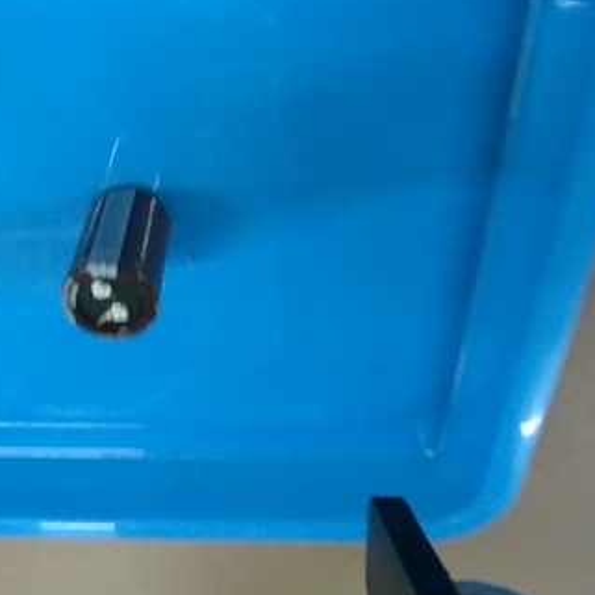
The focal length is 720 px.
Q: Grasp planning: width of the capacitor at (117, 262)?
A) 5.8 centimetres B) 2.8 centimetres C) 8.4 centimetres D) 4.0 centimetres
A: B) 2.8 centimetres
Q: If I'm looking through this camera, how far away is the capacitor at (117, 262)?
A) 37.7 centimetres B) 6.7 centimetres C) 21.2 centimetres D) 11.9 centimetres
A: C) 21.2 centimetres
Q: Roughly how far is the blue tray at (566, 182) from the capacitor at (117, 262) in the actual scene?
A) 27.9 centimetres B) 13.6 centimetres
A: B) 13.6 centimetres
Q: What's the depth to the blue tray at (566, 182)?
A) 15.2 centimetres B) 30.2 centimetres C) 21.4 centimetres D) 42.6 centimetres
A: C) 21.4 centimetres
